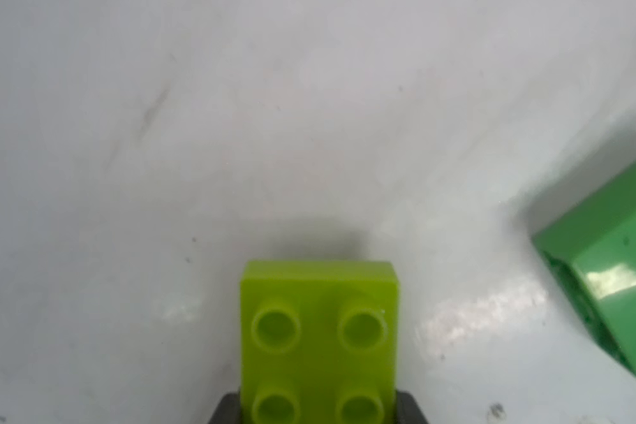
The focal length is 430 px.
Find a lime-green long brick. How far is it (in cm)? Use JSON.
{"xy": [318, 311], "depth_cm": 7.9}
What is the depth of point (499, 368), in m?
0.103
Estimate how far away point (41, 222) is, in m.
0.097
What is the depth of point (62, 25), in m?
0.092
